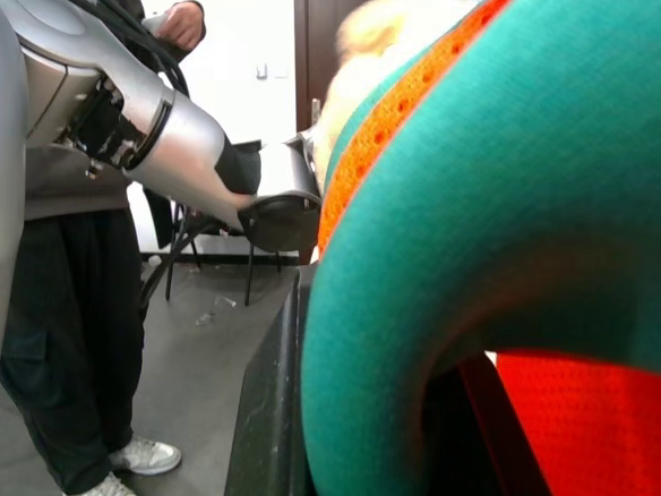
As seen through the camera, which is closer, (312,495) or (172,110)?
(312,495)

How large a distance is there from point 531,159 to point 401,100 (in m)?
0.023

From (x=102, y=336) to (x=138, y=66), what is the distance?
81.0 centimetres

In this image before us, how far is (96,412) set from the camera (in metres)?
0.928

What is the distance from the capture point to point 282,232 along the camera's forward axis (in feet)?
1.132

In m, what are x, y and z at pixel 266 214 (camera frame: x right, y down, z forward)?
(-0.048, -0.025, 0.332)

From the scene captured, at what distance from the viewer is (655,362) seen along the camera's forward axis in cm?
6.3

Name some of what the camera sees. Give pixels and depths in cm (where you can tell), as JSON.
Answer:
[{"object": "person", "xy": [74, 344], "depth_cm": 87.2}, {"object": "teal strap", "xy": [437, 311]}]

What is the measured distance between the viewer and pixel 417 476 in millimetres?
59

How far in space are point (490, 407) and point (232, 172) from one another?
0.279m

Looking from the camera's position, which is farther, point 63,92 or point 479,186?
point 63,92

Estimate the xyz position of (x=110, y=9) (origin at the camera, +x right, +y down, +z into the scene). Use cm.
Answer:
(-13.6, -14.7, 26.7)

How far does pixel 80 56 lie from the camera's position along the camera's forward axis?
235 mm

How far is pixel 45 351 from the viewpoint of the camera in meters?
0.846

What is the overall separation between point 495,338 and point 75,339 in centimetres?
98.7

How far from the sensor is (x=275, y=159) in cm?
35.2

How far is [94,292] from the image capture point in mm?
903

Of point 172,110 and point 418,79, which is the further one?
point 172,110
